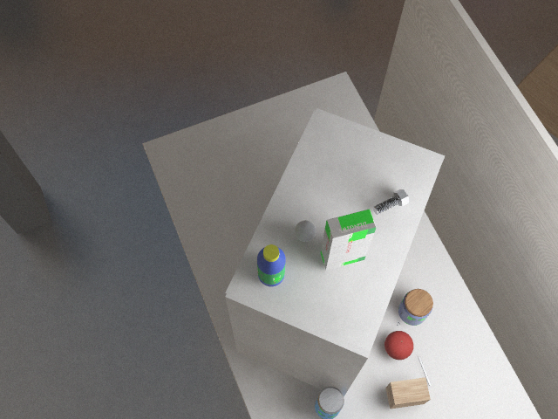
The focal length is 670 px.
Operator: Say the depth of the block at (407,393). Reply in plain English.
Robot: 1.70 metres, roughly.
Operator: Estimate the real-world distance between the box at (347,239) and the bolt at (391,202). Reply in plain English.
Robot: The distance is about 0.21 metres.
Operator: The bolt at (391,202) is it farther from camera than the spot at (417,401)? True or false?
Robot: False.
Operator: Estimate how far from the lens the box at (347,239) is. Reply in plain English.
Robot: Depth: 1.24 metres.
